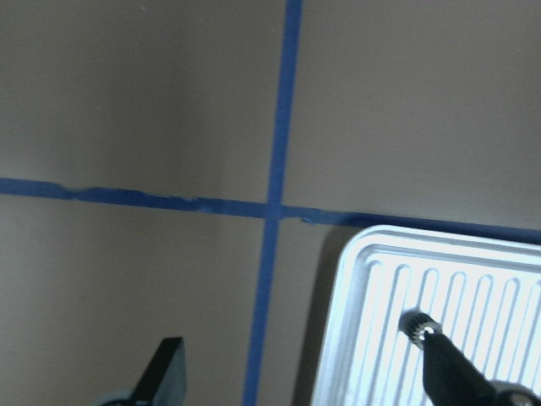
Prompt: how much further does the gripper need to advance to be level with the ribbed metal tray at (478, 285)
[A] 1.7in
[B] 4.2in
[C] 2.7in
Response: [B]

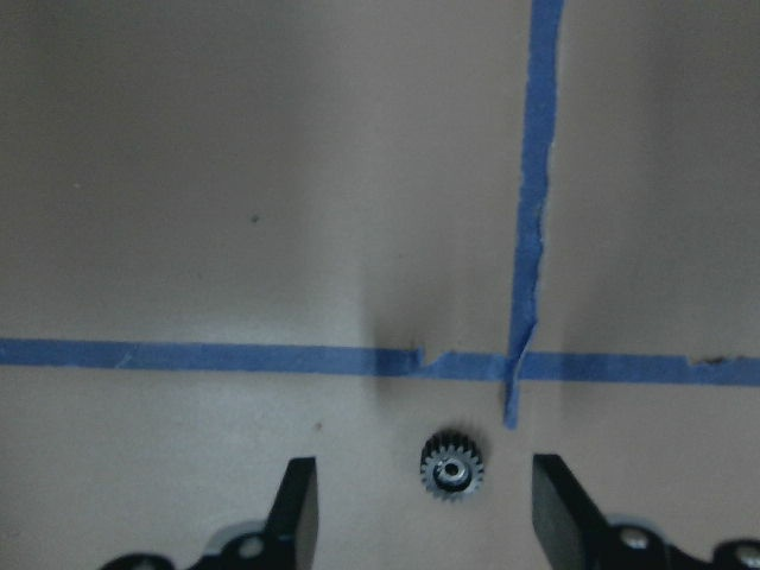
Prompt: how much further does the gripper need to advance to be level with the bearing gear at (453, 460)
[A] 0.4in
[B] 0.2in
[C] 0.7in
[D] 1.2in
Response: [D]

